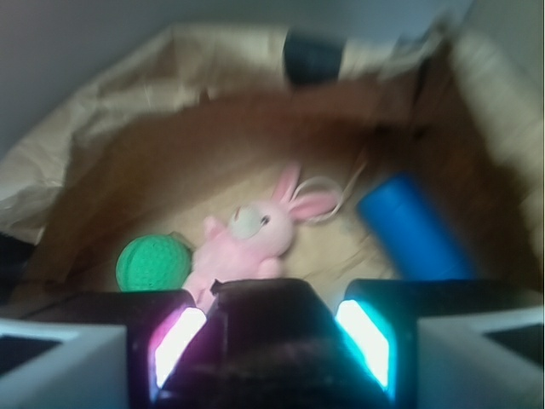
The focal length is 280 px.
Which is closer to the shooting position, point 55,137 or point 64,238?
point 55,137

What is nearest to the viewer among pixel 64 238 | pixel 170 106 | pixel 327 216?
pixel 170 106

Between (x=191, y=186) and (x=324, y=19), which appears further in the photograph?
(x=191, y=186)

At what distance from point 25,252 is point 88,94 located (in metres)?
0.07

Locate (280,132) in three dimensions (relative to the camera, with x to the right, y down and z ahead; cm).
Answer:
(1.4, -4.9, 18.2)

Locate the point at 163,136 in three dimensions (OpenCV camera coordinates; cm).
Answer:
(-5.3, -4.0, 15.4)

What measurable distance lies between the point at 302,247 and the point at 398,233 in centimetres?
5.9

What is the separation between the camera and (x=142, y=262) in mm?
156

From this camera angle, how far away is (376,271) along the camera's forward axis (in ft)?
0.58

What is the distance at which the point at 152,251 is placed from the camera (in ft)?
0.52

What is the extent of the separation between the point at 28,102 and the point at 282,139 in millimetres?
137

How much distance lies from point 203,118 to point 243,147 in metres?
0.04

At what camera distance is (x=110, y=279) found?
0.18 metres

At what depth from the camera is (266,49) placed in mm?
117

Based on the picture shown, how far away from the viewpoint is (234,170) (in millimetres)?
195

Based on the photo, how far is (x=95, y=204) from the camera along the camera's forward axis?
162mm

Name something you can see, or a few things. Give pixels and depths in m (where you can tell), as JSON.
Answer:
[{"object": "black box", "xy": [268, 341]}, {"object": "pink bunny", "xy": [252, 239], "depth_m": 0.159}, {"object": "green ball", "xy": [153, 263], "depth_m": 0.157}]

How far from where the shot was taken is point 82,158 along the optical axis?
112 mm
